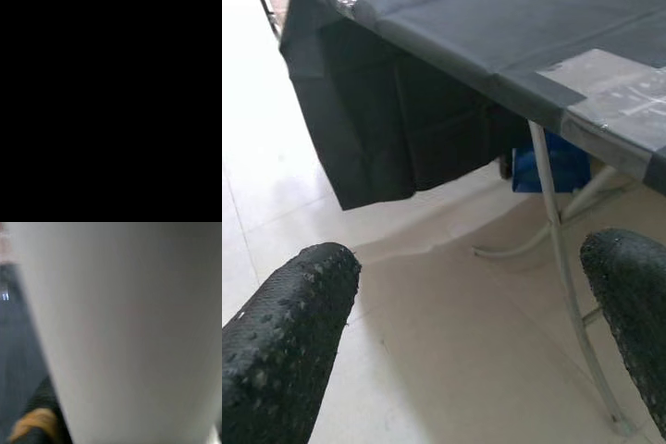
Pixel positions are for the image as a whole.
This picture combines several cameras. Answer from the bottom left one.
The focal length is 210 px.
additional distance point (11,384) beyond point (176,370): 18.3cm.
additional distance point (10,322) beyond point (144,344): 28.7cm.
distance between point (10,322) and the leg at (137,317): 33.1cm.
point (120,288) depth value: 3.9cm.
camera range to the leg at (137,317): 4.2cm.
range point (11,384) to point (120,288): 22.9cm.
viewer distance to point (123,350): 4.6cm.
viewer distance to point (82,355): 5.0cm.
